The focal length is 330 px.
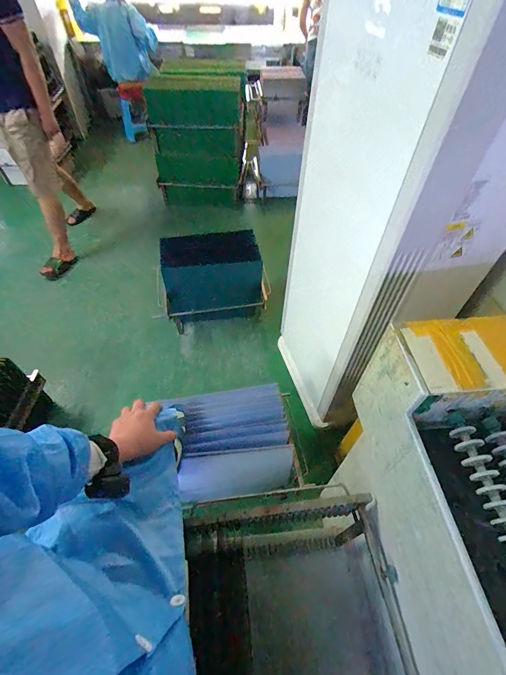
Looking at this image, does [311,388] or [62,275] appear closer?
[311,388]

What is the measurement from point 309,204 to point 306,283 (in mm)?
427

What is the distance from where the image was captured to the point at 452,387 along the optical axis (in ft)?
1.61

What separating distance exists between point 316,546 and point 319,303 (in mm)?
1042

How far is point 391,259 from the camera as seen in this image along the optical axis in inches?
31.24

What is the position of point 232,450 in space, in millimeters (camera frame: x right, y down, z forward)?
(-77, 415, 1197)

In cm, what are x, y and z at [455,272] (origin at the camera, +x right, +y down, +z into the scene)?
(55.1, -17.8, 88.5)

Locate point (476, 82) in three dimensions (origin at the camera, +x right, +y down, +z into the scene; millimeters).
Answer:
(354, -403, 516)

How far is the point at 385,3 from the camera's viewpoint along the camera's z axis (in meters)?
0.62

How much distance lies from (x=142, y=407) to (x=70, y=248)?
6.830ft

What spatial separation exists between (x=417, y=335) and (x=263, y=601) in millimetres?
736

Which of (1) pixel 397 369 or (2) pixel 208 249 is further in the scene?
(2) pixel 208 249

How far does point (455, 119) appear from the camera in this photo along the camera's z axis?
21.89 inches

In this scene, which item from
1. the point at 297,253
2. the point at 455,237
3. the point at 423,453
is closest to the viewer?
the point at 423,453

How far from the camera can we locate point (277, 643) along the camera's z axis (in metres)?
0.74

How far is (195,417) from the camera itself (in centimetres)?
121.5

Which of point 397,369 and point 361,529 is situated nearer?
point 397,369

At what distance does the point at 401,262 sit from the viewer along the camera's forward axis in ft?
2.64

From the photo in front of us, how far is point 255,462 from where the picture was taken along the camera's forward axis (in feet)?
3.97

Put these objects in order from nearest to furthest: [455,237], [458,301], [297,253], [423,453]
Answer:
1. [423,453]
2. [455,237]
3. [458,301]
4. [297,253]

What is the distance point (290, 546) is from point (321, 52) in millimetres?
1295

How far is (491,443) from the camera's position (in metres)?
0.53

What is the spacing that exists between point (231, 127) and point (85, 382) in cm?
206.8
